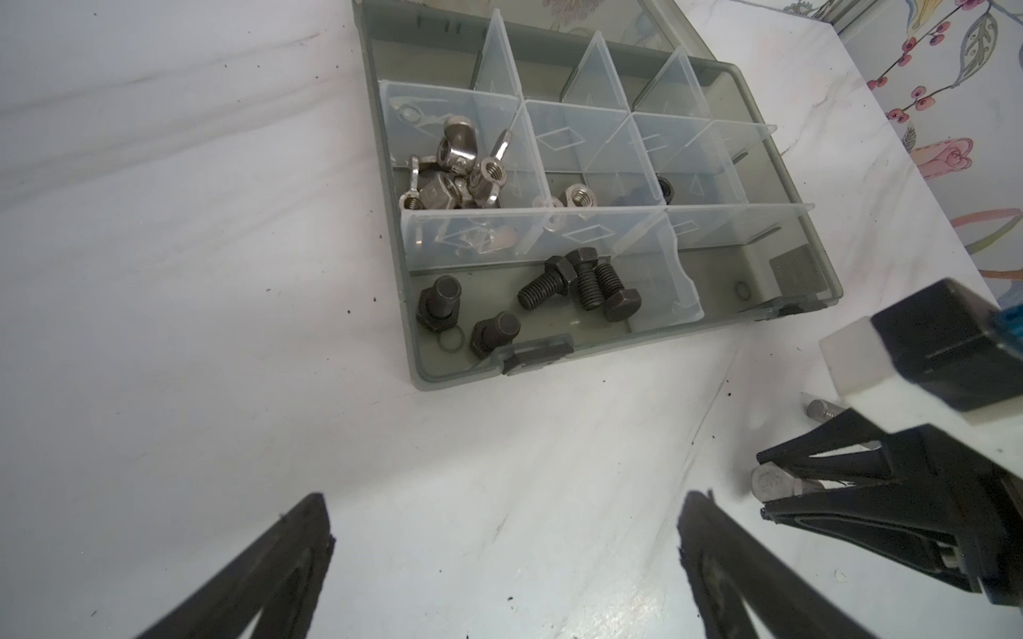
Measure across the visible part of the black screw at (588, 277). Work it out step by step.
True span: about 3.5 cm
Edge pixels: (579, 248), (598, 306)
Span in the image = sqrt((598 - 579)^2 + (306 - 248)^2) = 61 px
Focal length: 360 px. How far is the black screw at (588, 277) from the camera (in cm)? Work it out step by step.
Distance = focal length * true span / span in the image = 360 * 3.5 / 61 = 20.7 cm
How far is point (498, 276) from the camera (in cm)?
22.0
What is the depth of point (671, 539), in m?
0.207
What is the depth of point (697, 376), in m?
0.249
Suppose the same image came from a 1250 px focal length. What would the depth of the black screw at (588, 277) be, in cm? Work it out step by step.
Distance = focal length * true span / span in the image = 1250 * 3.5 / 61 = 71.7 cm
